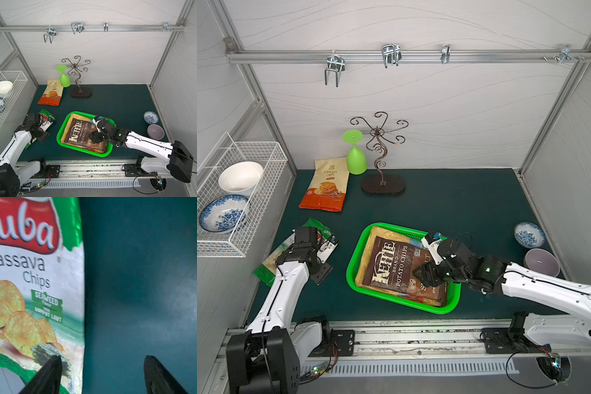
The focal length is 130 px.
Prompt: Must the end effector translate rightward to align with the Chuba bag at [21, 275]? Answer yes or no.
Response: no

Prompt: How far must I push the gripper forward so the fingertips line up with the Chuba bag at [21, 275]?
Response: 84mm

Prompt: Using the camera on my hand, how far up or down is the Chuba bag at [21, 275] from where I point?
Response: 29mm up

